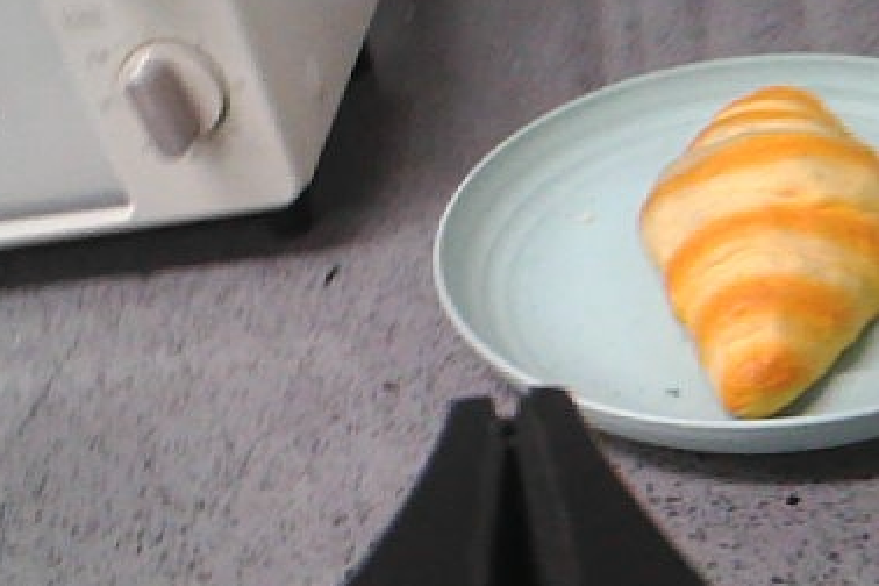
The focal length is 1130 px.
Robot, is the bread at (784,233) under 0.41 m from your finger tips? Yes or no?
yes
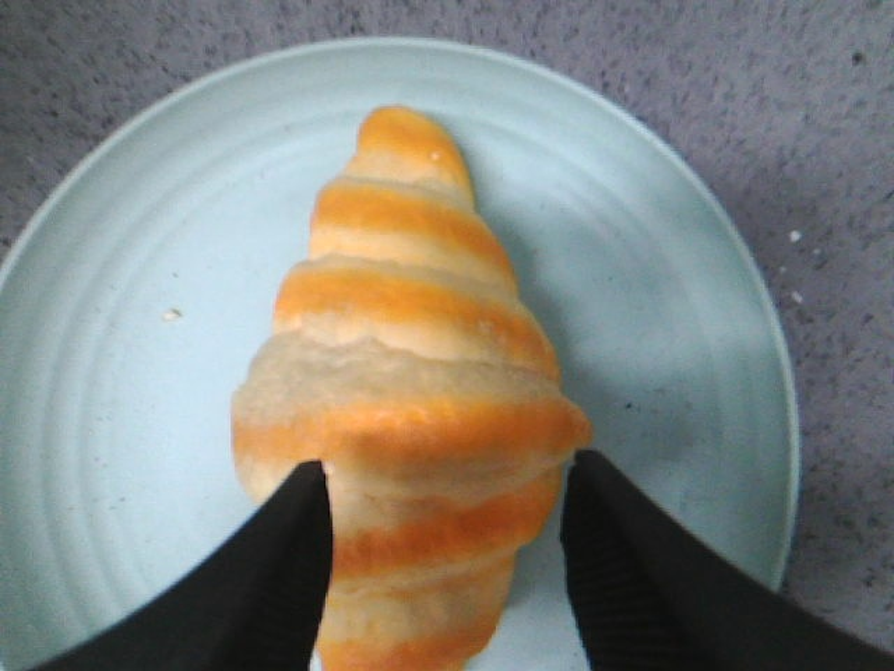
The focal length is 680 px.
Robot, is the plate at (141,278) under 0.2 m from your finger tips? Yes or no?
yes
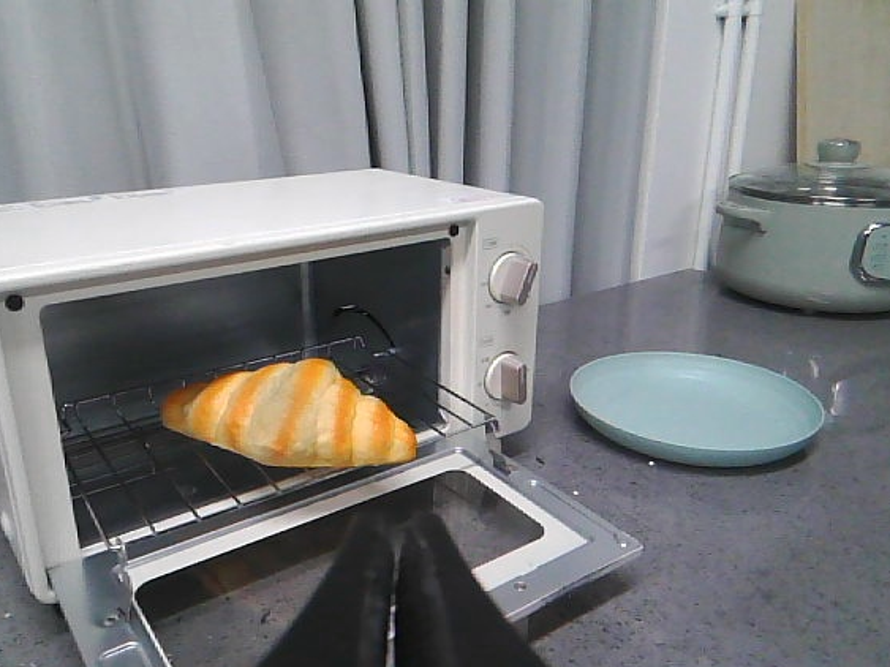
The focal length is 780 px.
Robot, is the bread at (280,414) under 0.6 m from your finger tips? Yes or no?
yes
